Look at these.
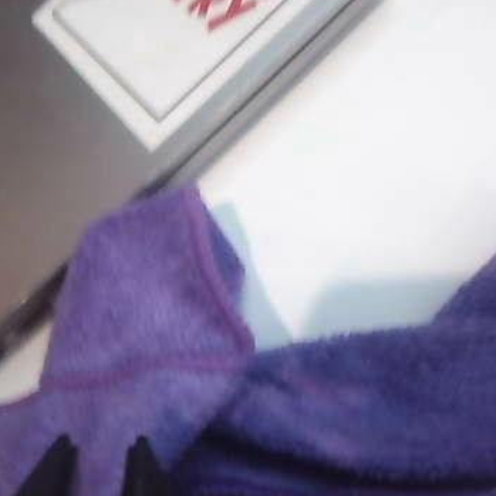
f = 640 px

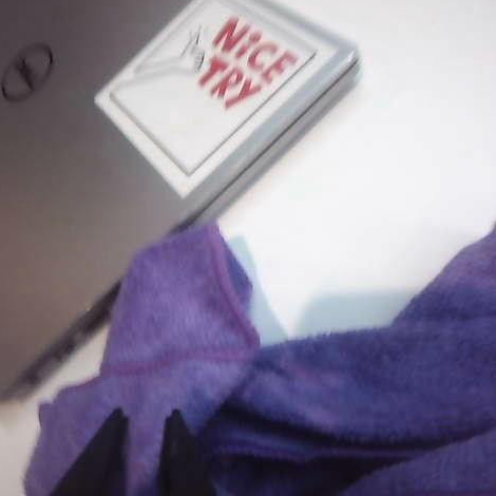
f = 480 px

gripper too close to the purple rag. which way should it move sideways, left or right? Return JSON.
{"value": "left"}

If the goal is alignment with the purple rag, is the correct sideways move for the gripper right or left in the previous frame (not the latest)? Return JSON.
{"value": "right"}

